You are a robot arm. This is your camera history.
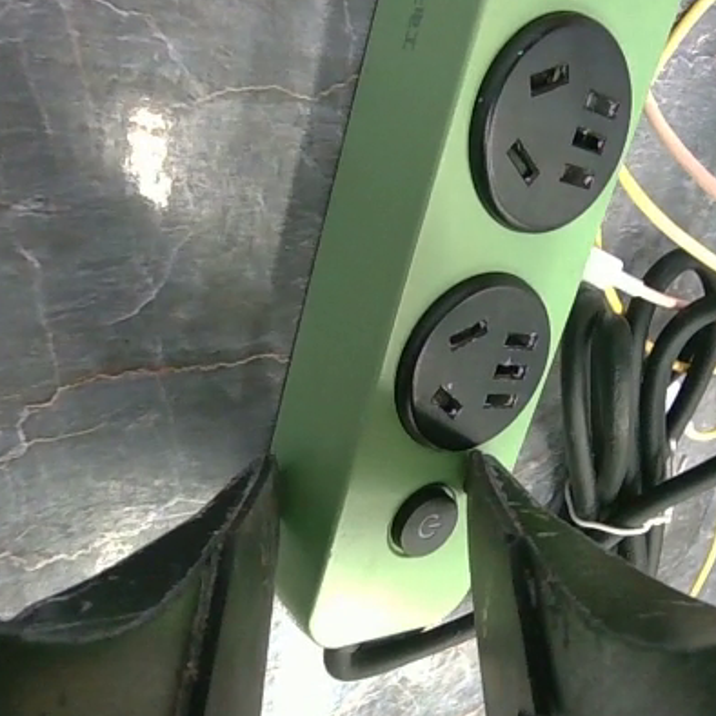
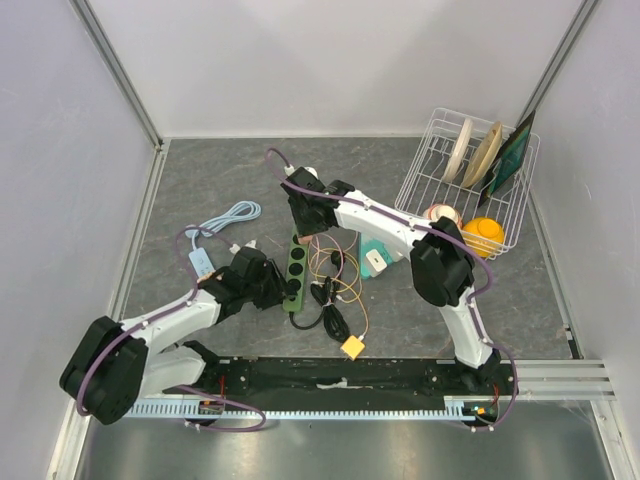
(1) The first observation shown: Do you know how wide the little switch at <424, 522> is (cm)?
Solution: 1.5 centimeters
